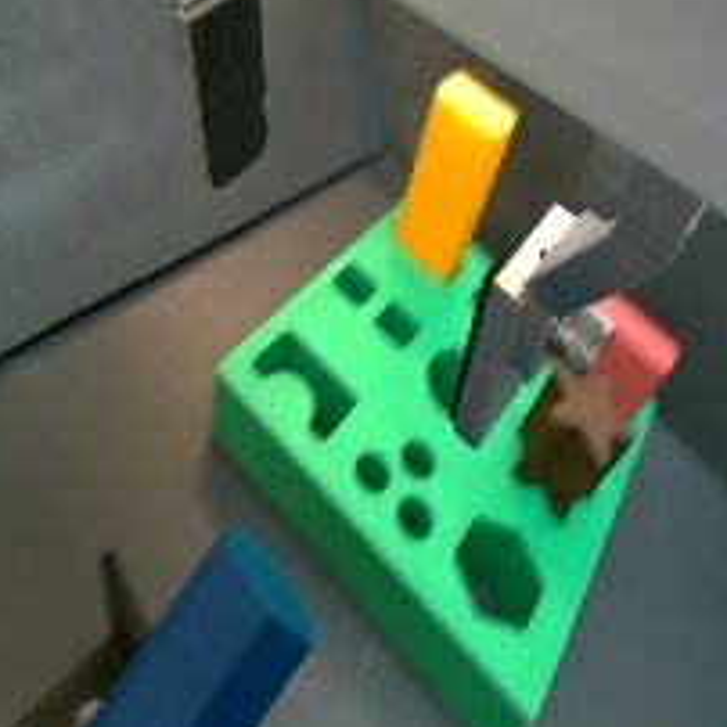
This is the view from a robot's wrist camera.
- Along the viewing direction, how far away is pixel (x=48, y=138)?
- Along the camera's viewing axis, pixel (x=48, y=138) is 375 mm out.
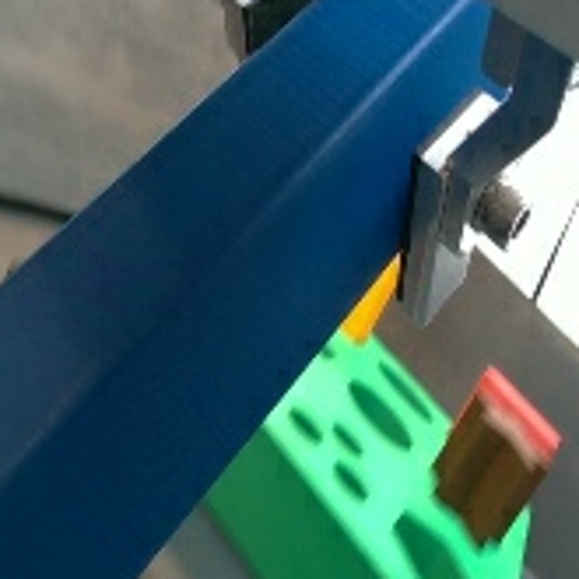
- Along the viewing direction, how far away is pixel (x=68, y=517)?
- Along the camera's viewing axis, pixel (x=68, y=517) is 88 mm out.
